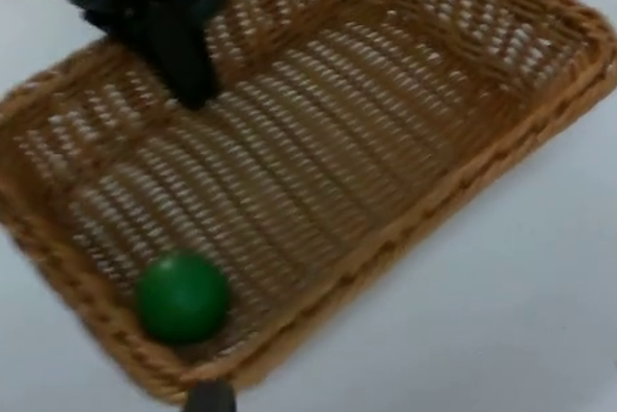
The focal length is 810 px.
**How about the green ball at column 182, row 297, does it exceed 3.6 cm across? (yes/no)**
yes

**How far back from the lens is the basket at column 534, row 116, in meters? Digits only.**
0.430

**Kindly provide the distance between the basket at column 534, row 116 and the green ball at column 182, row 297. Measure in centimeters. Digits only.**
21.1

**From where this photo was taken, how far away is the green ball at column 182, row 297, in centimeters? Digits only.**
44.8

